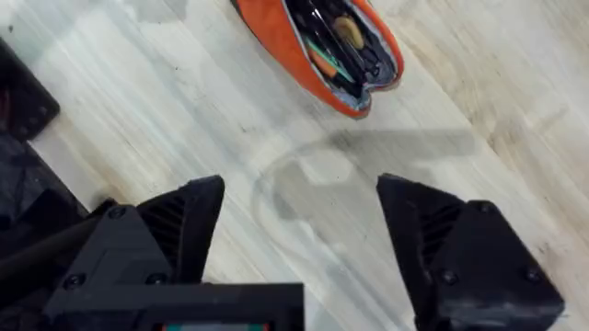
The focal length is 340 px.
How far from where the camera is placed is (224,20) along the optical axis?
406mm

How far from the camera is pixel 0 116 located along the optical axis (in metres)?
0.431

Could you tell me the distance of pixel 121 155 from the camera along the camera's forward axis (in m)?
0.442

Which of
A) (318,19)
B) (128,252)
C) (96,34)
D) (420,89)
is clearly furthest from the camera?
(96,34)

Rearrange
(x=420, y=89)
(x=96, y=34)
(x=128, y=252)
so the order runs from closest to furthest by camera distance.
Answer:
1. (x=128, y=252)
2. (x=420, y=89)
3. (x=96, y=34)

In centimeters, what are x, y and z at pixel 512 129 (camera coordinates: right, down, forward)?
(24.5, -3.7, 38.6)

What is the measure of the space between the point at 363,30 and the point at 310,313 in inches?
13.80

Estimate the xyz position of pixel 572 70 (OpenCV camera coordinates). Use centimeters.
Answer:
(30.3, -10.0, 37.2)

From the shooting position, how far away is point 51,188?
1431mm

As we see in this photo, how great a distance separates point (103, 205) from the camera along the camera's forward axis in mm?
448

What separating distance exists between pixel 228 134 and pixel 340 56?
0.166 metres

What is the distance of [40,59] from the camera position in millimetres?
437

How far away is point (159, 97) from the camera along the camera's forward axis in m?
0.426

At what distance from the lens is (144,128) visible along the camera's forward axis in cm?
43.4

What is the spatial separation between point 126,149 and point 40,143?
0.124 metres

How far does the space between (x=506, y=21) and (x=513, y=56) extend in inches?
1.55

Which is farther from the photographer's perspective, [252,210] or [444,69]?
[252,210]

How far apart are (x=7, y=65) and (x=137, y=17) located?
0.180 m

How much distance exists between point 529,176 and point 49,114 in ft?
1.961

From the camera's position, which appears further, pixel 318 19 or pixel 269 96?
pixel 269 96

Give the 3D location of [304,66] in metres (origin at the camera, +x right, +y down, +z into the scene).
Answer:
(0.005, -0.088, 0.312)

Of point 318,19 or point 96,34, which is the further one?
point 96,34

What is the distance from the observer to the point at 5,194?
1483mm
